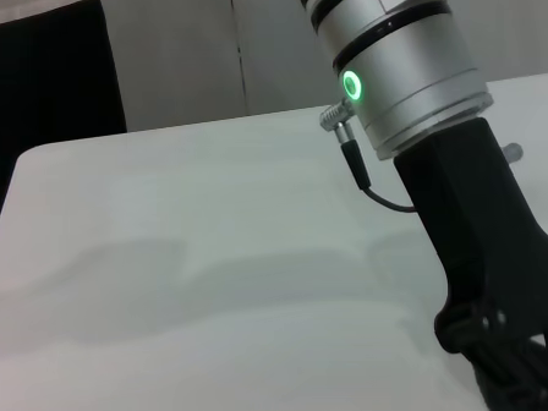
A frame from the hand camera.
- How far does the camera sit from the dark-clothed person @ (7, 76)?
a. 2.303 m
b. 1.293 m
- b
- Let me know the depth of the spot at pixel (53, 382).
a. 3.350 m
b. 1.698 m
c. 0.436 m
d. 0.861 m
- c
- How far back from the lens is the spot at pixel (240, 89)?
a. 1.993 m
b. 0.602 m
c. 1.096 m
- a
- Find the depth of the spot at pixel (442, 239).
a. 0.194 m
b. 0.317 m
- b
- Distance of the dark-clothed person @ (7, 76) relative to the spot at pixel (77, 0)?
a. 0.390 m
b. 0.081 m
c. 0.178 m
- c
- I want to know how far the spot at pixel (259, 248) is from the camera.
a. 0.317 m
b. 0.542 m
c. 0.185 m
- b
